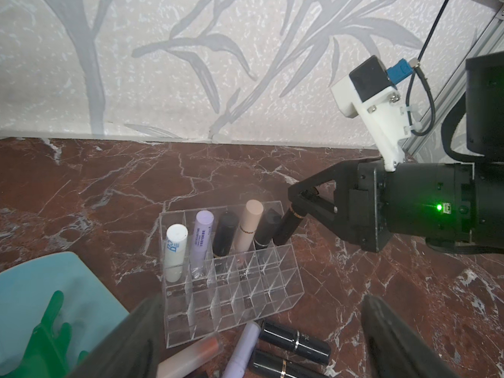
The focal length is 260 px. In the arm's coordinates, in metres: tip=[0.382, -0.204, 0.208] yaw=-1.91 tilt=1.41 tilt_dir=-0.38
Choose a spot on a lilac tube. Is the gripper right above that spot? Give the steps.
Lilac tube: pixel (205, 218)
Going straight down, the gripper lands: below the image
Gap right in the image ≈ -0.028 m
Gap up in the image ≈ 0.121 m
Image right, in the arm's axes = (cos(yaw), sin(yaw)) = (cos(-1.91), sin(-1.91)) = (-0.333, -0.943)
Image up, in the arm's axes = (-sin(yaw), cos(yaw)) = (0.943, -0.333)
Move = gap right * image right + gap up * image up = -0.028 * (-0.333, -0.943) + 0.121 * (0.943, -0.333) = (0.123, -0.014) m
Goal = tip + move = (0.382, -0.204) + (0.123, -0.014) = (0.505, -0.218) m
Distance to move = sqrt(0.123^2 + (-0.014)^2) = 0.124 m
Lined up (within 0.02 m)? 0.124 >= 0.02, so no
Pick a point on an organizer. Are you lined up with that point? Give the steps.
Organizer: pixel (248, 286)
Going straight down, the gripper lands: below the image
Gap right in the image ≈ 0.038 m
Gap up in the image ≈ 0.118 m
Image right, in the arm's axes = (cos(yaw), sin(yaw)) = (cos(-1.91), sin(-1.91)) = (-0.333, -0.943)
Image up, in the arm's axes = (-sin(yaw), cos(yaw)) = (0.943, -0.333)
Move = gap right * image right + gap up * image up = 0.038 * (-0.333, -0.943) + 0.118 * (0.943, -0.333) = (0.099, -0.075) m
Goal = tip + move = (0.382, -0.204) + (0.099, -0.075) = (0.481, -0.279) m
Distance to move = sqrt(0.099^2 + (-0.075)^2) = 0.124 m
Lined up (within 0.02 m)? 0.124 >= 0.02, so no
